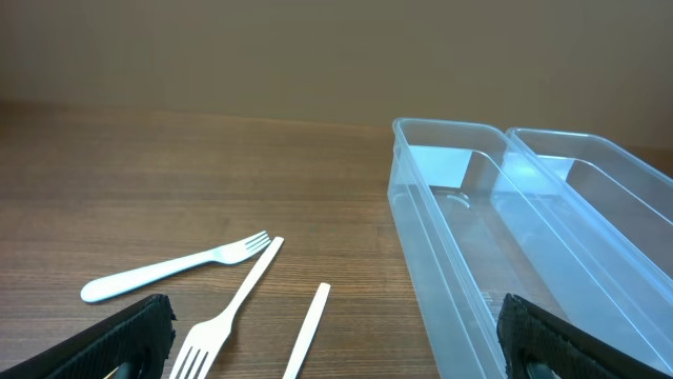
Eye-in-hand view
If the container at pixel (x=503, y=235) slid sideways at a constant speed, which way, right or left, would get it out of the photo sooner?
right
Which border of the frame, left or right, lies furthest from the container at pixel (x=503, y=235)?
left
